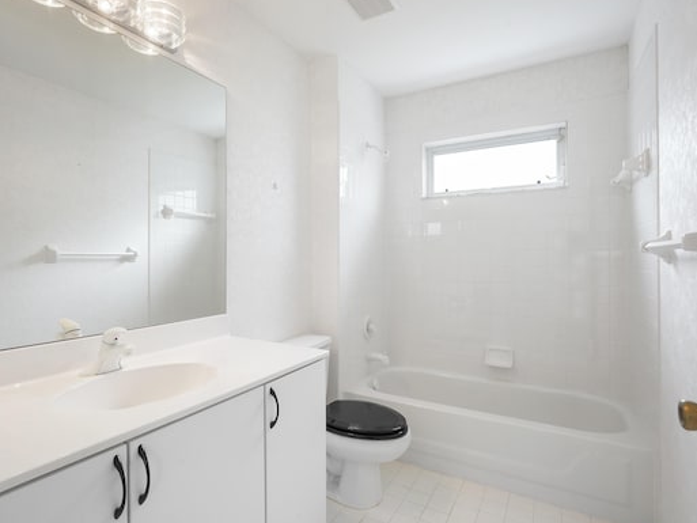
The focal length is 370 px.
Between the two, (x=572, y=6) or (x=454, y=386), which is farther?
(x=454, y=386)

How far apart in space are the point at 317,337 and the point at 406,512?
38.2 inches

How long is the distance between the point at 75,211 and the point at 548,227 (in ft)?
8.62

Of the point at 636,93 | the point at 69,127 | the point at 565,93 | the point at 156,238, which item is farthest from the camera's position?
the point at 565,93

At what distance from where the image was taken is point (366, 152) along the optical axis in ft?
8.82

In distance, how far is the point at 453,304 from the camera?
2830mm

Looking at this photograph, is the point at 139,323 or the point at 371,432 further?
the point at 371,432

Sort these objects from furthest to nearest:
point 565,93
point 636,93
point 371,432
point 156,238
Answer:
1. point 565,93
2. point 636,93
3. point 371,432
4. point 156,238

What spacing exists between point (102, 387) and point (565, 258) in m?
2.62

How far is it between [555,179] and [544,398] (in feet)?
4.72

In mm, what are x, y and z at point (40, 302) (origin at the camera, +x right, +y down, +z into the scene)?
(-945, 125, 1055)

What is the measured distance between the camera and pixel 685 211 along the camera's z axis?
127cm

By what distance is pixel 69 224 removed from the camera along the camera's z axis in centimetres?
113

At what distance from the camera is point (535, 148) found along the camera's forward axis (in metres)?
2.71

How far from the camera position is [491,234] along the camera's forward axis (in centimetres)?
271

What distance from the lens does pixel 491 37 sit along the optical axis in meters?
2.20

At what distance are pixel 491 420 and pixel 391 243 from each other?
56.6 inches

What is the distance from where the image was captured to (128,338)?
1.30 m

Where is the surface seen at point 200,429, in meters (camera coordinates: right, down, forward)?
(-0.38, 0.43, 0.92)

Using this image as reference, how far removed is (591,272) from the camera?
247 cm

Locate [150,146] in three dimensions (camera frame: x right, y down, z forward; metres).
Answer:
(-0.79, -0.46, 1.40)

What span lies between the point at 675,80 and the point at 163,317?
6.70 feet

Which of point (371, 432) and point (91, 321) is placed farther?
point (371, 432)
